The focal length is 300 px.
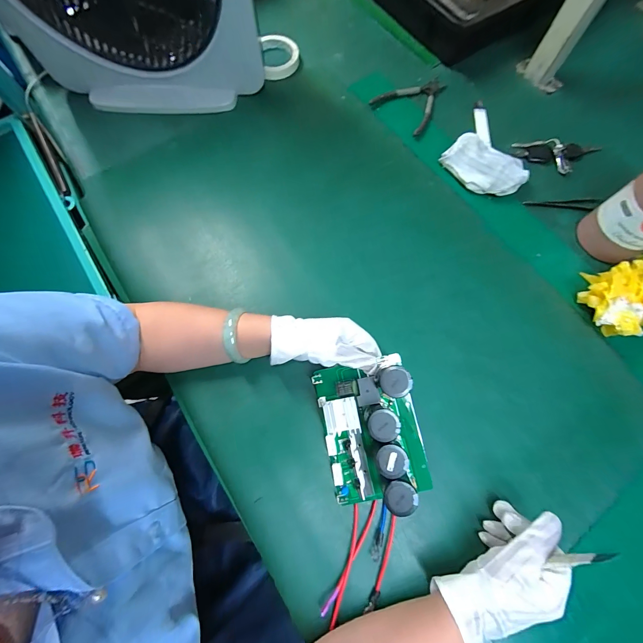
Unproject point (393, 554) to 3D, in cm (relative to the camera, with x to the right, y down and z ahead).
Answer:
(8.4, 27.2, 35.4)

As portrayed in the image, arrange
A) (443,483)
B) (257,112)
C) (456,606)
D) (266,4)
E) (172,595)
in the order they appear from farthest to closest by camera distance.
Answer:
(266,4)
(257,112)
(443,483)
(456,606)
(172,595)

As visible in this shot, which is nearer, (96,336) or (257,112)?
(96,336)

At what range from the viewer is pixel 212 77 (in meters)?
0.511

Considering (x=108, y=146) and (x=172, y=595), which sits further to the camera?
(x=108, y=146)

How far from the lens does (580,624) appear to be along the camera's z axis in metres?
0.326

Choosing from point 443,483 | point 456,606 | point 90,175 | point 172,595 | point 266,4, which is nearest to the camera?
point 172,595

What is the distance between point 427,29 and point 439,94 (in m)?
0.137

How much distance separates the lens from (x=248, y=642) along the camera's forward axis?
1.417 feet

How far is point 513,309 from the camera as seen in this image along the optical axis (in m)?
0.442

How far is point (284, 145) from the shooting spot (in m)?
0.539

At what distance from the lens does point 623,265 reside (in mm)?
410

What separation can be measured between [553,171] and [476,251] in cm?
21.8

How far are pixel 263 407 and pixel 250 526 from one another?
13.3 cm

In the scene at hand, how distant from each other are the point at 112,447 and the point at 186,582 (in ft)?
0.483

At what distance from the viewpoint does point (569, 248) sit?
471mm

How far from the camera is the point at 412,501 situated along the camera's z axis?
11.96 inches

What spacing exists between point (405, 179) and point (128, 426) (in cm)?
51.7

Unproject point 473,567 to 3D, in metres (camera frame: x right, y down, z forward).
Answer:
(0.156, 0.253, 0.312)

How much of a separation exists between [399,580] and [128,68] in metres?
0.838

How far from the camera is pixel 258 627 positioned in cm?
43.9

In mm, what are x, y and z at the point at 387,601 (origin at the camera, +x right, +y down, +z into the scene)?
(72, 305, 331)

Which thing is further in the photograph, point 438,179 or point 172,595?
point 438,179
